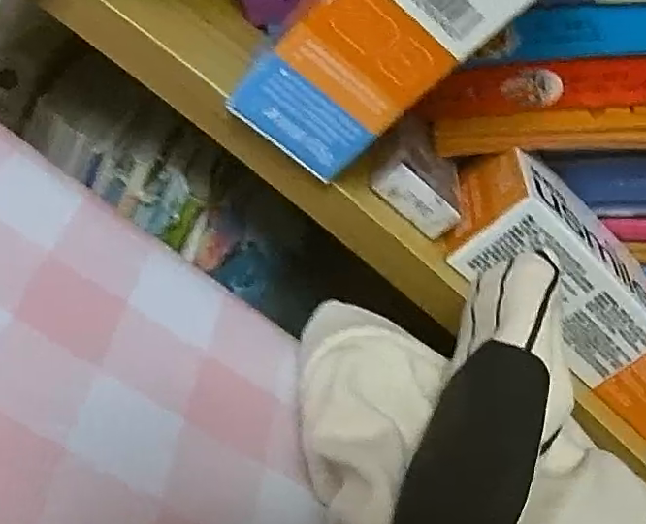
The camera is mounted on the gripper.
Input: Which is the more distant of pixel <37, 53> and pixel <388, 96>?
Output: Looking at pixel <37, 53> and pixel <388, 96>, the one further back is pixel <37, 53>.
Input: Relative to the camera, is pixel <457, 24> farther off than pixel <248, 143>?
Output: No
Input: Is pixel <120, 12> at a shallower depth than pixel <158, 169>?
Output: Yes
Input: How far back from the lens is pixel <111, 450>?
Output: From where the picture was taken, pixel <111, 450> is about 0.158 meters away.
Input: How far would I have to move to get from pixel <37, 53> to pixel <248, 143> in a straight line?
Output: The distance separating pixel <37, 53> and pixel <248, 143> is roughly 0.122 meters.
